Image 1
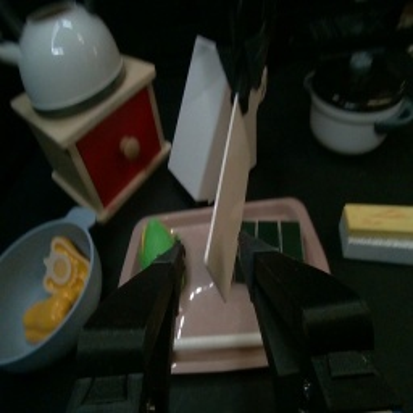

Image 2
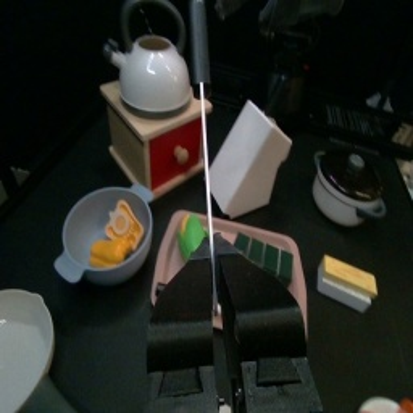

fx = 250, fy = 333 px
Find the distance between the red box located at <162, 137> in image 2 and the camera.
16 in.
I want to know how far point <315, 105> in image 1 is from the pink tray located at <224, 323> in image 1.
10 in.
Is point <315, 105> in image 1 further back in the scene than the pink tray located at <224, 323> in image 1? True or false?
True.
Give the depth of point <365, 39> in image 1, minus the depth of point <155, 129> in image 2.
4 in.
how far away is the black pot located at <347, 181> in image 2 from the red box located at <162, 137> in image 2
12 in.
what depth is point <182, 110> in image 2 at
16 in.
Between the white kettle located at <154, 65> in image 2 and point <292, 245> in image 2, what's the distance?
11 in.
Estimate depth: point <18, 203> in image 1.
15 in.
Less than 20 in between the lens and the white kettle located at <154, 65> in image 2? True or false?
True.
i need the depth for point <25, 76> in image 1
11 in.
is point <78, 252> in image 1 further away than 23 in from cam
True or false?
False.
